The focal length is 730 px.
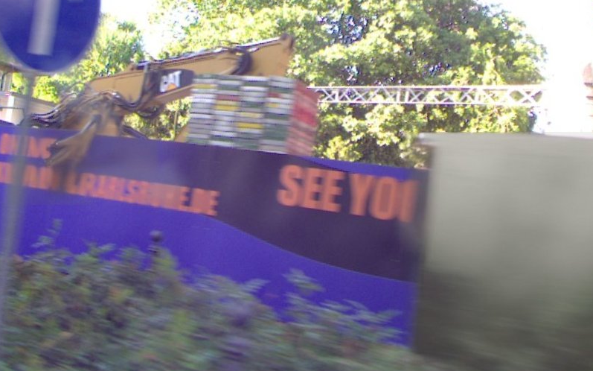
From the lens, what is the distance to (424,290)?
622cm

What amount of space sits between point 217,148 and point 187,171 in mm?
474

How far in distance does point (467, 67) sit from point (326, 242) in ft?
114

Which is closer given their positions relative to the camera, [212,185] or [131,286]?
[131,286]

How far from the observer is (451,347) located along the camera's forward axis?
6.08 m

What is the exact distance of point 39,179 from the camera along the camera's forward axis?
800cm

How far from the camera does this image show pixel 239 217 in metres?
6.86

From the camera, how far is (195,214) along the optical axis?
708 cm

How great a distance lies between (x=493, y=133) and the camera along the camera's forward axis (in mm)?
39961

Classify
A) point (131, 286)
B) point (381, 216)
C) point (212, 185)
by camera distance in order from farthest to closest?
1. point (212, 185)
2. point (381, 216)
3. point (131, 286)

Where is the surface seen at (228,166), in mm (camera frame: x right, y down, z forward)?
(-665, -172, 6973)

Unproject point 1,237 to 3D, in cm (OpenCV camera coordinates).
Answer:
(-337, 57, 817)

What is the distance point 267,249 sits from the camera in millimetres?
6718

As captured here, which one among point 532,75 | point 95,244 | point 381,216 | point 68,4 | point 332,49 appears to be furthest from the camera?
point 532,75

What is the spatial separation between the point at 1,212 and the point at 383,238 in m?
4.53

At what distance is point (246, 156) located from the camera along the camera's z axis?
6889 millimetres

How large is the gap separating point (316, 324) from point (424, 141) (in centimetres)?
3752

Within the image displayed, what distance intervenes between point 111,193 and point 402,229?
3052 mm

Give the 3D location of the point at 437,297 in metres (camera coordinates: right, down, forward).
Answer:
(1.15, 0.89, 6.16)

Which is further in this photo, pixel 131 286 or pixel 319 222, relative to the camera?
pixel 319 222

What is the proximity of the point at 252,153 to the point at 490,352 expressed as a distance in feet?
8.77

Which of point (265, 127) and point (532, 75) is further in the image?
point (532, 75)

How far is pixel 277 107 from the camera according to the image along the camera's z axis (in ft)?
23.6
